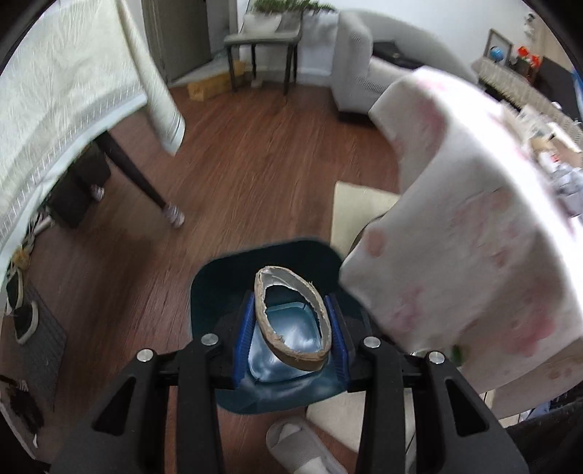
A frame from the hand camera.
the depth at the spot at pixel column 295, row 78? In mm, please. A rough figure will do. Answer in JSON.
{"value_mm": 1302}
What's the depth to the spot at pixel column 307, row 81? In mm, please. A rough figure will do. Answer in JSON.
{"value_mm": 1338}
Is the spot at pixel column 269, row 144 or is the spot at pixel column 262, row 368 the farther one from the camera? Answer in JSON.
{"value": "spot at pixel column 269, row 144"}
